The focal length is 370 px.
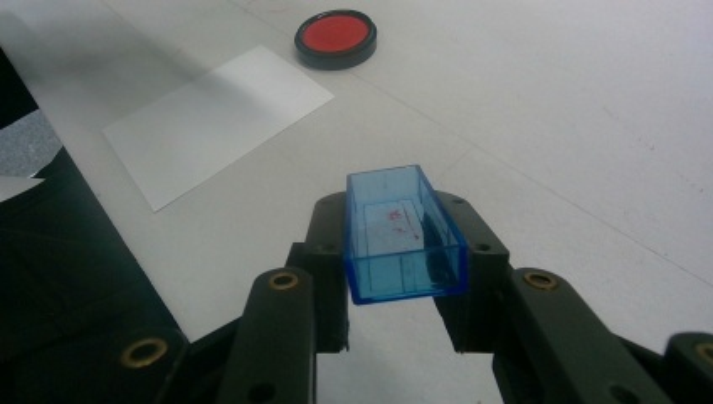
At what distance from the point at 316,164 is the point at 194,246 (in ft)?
0.29

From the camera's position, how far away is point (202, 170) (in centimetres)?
24.5

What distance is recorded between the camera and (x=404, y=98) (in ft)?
0.89

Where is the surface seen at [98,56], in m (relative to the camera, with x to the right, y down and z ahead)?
(-0.238, -0.134, 0.335)

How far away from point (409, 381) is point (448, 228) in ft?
0.37

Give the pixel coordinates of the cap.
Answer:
[402,231]

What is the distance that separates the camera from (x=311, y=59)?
0.29m

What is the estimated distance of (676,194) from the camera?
20.6 cm

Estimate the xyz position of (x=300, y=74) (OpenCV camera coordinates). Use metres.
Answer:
(-0.045, -0.102, 0.295)

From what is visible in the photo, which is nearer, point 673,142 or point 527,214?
point 527,214

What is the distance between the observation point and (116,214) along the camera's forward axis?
0.23 metres

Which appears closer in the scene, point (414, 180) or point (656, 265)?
point (414, 180)

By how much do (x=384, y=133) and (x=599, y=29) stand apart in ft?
0.69

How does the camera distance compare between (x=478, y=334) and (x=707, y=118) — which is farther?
(x=707, y=118)

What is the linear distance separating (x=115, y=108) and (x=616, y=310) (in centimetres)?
36.1

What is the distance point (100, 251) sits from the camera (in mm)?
225

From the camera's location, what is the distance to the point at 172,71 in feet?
1.02

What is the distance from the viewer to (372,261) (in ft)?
0.24
